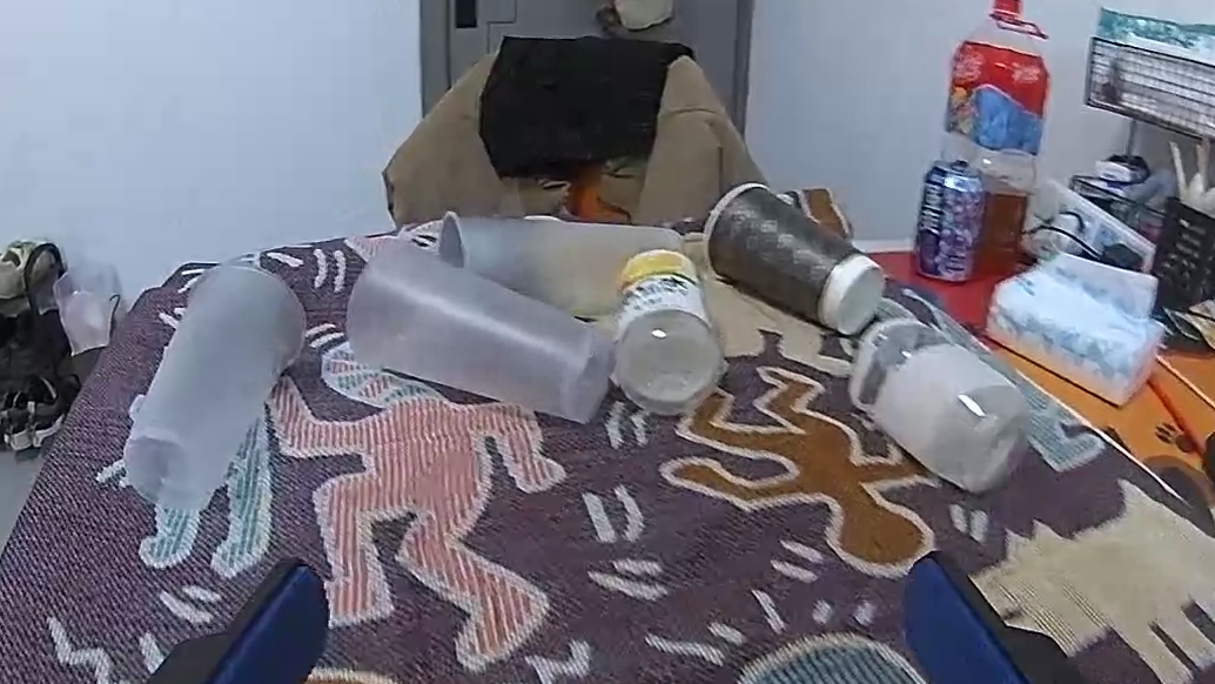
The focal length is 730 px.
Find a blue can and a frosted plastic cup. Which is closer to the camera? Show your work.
Blue can: at (954, 190), depth: about 62.4 cm
Frosted plastic cup: at (425, 319), depth: about 43.1 cm
Comparison: 43.1 < 62.4
Answer: frosted plastic cup
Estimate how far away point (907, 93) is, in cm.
132.8
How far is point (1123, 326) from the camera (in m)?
0.464
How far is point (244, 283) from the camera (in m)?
0.414
